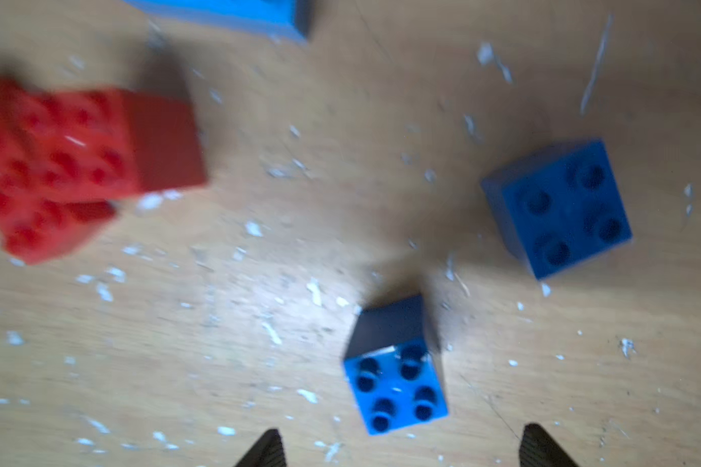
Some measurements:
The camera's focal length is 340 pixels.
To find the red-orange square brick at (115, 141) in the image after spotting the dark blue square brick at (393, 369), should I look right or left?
left
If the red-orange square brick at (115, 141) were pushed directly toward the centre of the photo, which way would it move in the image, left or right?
right
